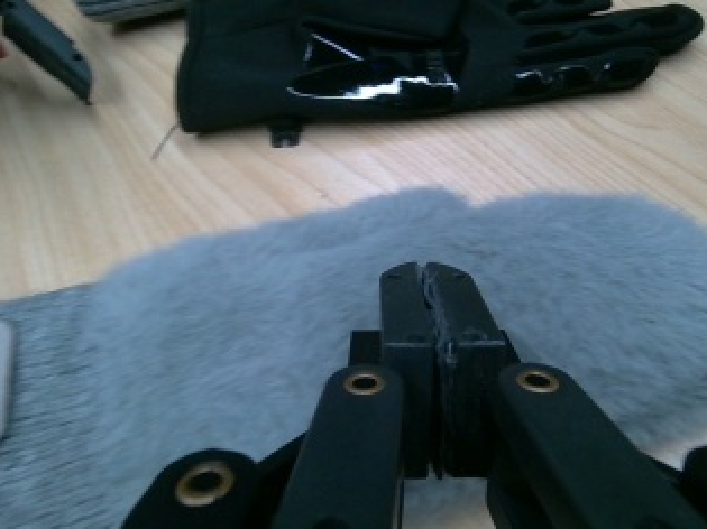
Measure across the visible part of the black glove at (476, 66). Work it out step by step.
Physical size ~ 19.1 cm
Edge pixels: (180, 66), (654, 66)
Apparent size = 654 - 180 = 474 px
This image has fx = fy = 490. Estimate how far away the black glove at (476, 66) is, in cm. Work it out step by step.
Distance = focal length * physical size / apparent size = 490 * 19.1 / 474 = 19.7 cm
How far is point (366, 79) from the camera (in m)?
0.195
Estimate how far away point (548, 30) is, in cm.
20.0
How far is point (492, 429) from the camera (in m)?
0.075
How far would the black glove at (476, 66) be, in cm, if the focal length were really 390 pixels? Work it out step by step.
Distance = focal length * physical size / apparent size = 390 * 19.1 / 474 = 15.7 cm
